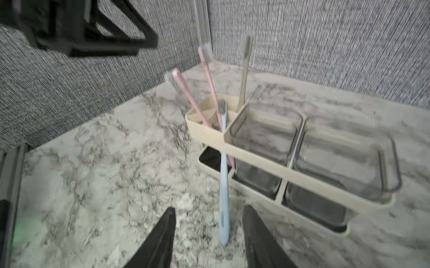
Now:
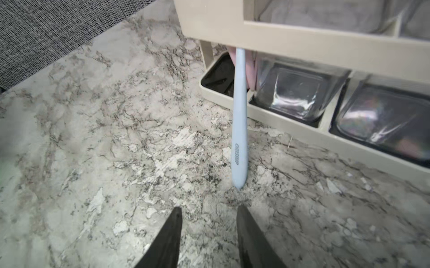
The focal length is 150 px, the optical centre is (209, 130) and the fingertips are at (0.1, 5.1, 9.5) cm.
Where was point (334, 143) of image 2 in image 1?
[286, 212]
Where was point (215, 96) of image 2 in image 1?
[208, 170]
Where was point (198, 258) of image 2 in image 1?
out of view
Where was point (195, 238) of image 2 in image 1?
out of view
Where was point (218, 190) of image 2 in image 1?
[209, 246]
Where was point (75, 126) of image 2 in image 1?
[97, 186]
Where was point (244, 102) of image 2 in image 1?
[227, 182]
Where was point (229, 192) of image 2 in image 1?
[217, 248]
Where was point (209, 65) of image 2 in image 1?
[204, 145]
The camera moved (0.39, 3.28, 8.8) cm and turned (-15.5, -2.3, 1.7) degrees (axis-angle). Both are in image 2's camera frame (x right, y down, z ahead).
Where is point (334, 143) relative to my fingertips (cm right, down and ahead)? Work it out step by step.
Match in image 1: (286, 212)
Lens distortion: small
Without the rotation = (286, 212) rotated by (15.5, 2.3, -1.7) degrees = (287, 164)
Shift in x = 287 − 334 = -47 px
Pixels from centre = 287 − 209 = 78 px
Depth = (focal length × move right − pixels from centre × move ahead) / shift = (150 × 0.39 − 78 × 8.8) / (-47) = (58.5 − 686.4) / (-47) = -627.9 / (-47) = 13.4 cm
Right of the camera = (x − centre x) × depth / focal length = (334 − 209) × 13.4 / 150 = 11.2 cm
Down from the camera = (y − centre y) × depth / focal length = (143 − 130) × 13.4 / 150 = 1.2 cm
From the fingertips = (right, down, depth) − fingertips = (11.2, 1.2, 13.4) − (0.1, 5.1, 9.5) = (11.1, -3.9, 3.9) cm
Between the fingers? no
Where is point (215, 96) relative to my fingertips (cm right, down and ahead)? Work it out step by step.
Match in image 1: (208, 170)
Lens distortion: small, but non-square pixels can throw off triangulation
Depth ≈ 18.9 cm
Right of the camera ≈ 0.7 cm
Down from the camera ≈ -4.0 cm
From the fingertips = (right, down, depth) − fingertips = (0.7, -4.0, 18.9) − (0.1, 5.1, 9.5) = (0.6, -9.1, 9.4) cm
Between the fingers? no
